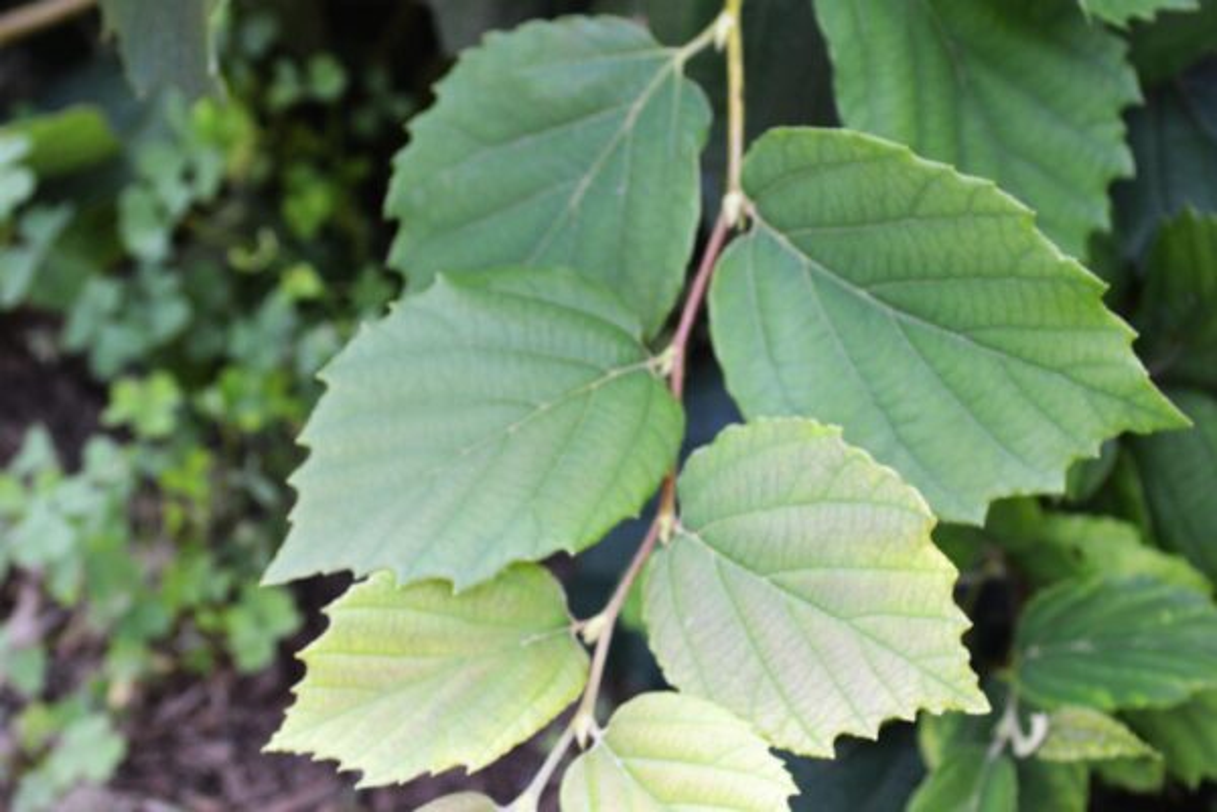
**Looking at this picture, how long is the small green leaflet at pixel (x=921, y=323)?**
around 0.080 m

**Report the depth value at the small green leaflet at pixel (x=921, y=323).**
around 0.354 m

